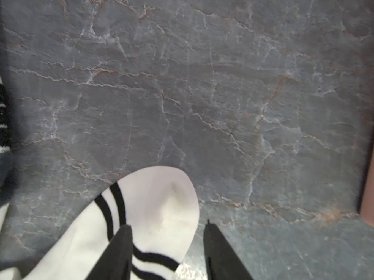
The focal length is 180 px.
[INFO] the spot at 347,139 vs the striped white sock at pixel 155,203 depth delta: 2.0cm
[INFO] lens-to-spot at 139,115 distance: 12.9cm
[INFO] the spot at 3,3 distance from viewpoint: 11.1cm
